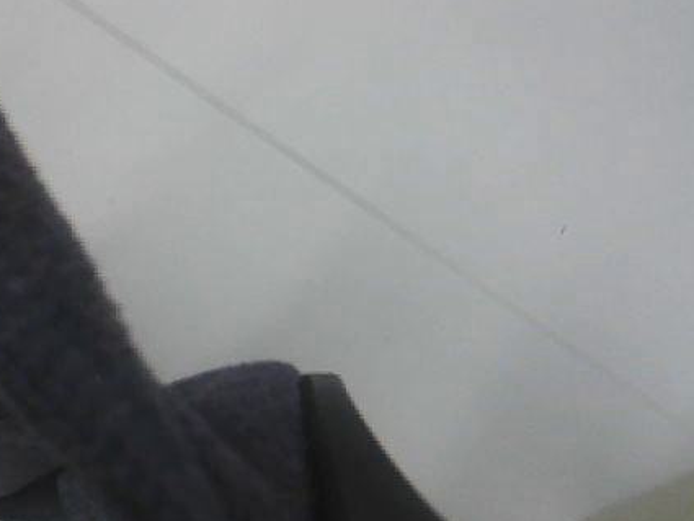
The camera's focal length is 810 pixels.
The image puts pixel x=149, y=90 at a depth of 0.623 m.
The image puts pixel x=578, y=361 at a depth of 0.654 m.
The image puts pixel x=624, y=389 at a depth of 0.657 m.
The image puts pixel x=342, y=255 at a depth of 0.622 m.
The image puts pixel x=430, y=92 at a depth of 0.713 m.
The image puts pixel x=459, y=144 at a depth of 0.702 m.
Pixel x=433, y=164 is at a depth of 0.685 m.
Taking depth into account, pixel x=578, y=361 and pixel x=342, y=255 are 0.202 m apart.
